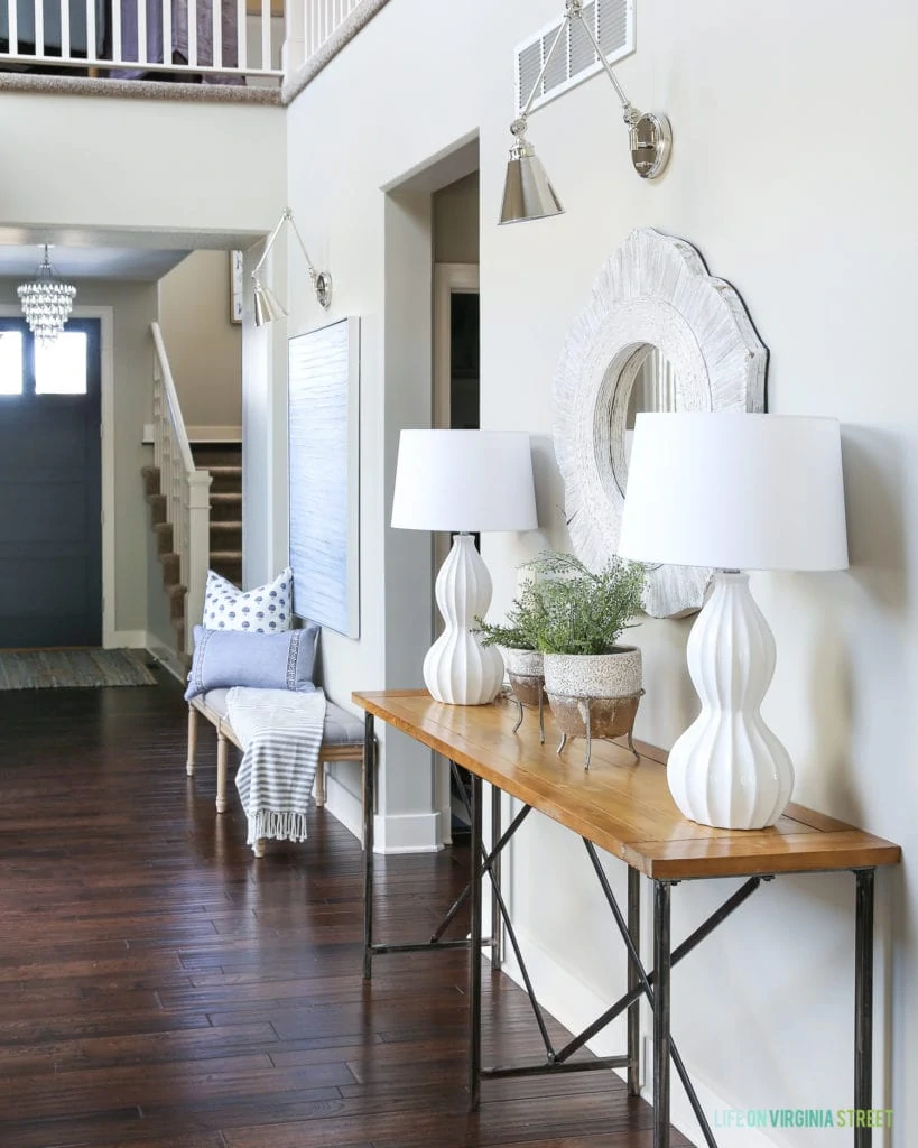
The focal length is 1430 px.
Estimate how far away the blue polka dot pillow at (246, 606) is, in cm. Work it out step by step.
Endpoints: (204, 601), (292, 601)
True size ≈ 38.2 cm
Size in pixels = 292 - 204 = 88 px
Depth = focal length * true size / size in pixels = 1430 * 38.2 / 88 = 620.8 cm
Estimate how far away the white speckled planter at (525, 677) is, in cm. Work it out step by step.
Endpoints: (524, 649), (525, 707)
True size ≈ 13.0 cm
Size in pixels = sqrt((525 - 524)^2 + (707 - 649)^2) = 58 px
Depth = focal length * true size / size in pixels = 1430 * 13.0 / 58 = 320.5 cm
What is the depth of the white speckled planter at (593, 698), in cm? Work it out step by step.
Endpoints: (545, 690), (644, 690)
True size ≈ 19.8 cm
Size in pixels = 644 - 545 = 99 px
Depth = focal length * true size / size in pixels = 1430 * 19.8 / 99 = 286.0 cm
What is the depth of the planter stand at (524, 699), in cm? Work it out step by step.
Endpoints: (540, 676), (540, 743)
True size ≈ 15.0 cm
Size in pixels = 743 - 676 = 67 px
Depth = focal length * true size / size in pixels = 1430 * 15.0 / 67 = 320.1 cm
